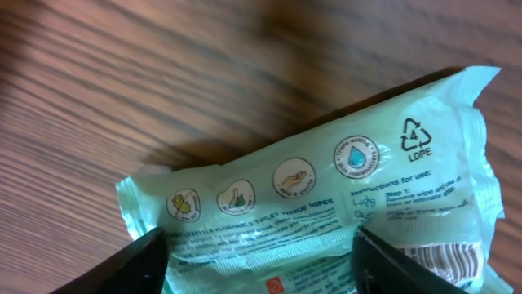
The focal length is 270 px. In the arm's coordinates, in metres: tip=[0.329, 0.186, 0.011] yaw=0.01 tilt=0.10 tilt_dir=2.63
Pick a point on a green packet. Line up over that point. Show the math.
Green packet: at (259, 216)
Where the gripper would land: (258, 243)
Gap right in the picture ≈ 0.001 m
Gap up in the picture ≈ 0.011 m
Picture right, in the arm's axes = (cos(yaw), sin(yaw)) = (cos(0.01), sin(0.01)) = (1.000, 0.010)
Picture up, in the arm's axes = (-sin(yaw), cos(yaw)) = (-0.010, 1.000)
Move = gap right · picture right + gap up · picture up = 0.001 · (1.000, 0.010) + 0.011 · (-0.010, 1.000) = (0.001, 0.011) m
Goal = tip + move = (0.329, 0.186) + (0.001, 0.011) = (0.330, 0.197) m
Distance to move = √(0.001² + 0.011²) = 0.011 m
Lined up before the move (within 0.02 m)? 0.011 < 0.02, so yes
